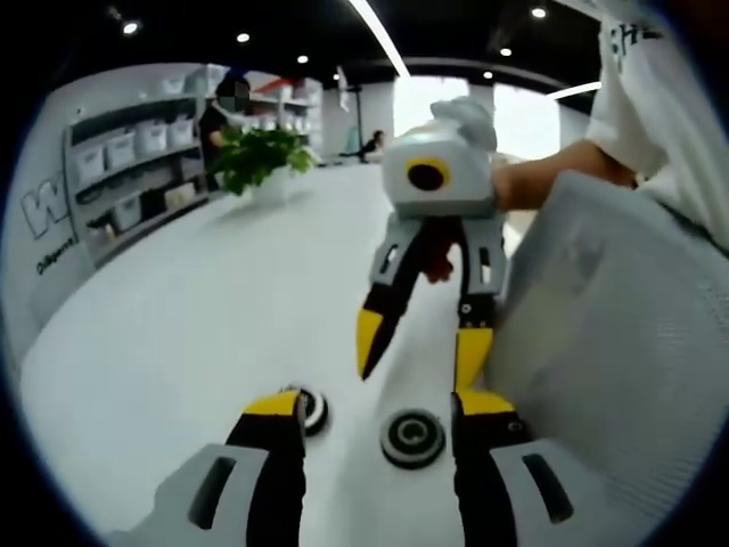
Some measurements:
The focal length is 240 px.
For the spot at pixel column 538, row 345 versus the spot at pixel column 527, row 304, closer to the camera is the spot at pixel column 538, row 345.
The spot at pixel column 394, row 121 lies at roughly 163.9 in from the camera.
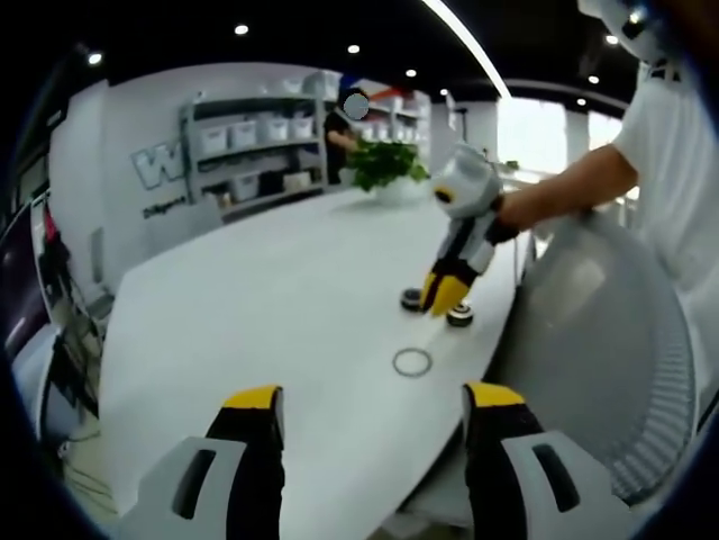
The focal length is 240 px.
For the spot at pixel column 480, row 99 versus the spot at pixel column 344, row 412, closer to the camera is the spot at pixel column 344, row 412.
The spot at pixel column 208, row 245 lies at roughly 29.8 in from the camera.
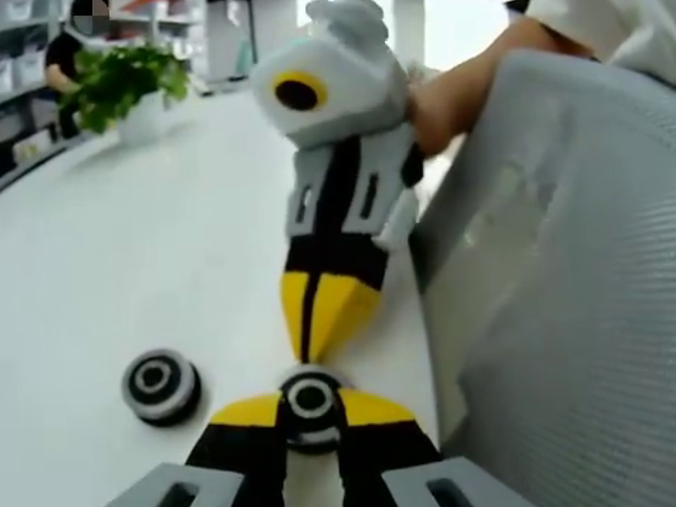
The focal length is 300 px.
For the spot at pixel column 367, row 296 versus the spot at pixel column 145, row 308, closer to the camera is the spot at pixel column 367, row 296.
The spot at pixel column 176, row 247 lies at roughly 9.6 in from the camera.
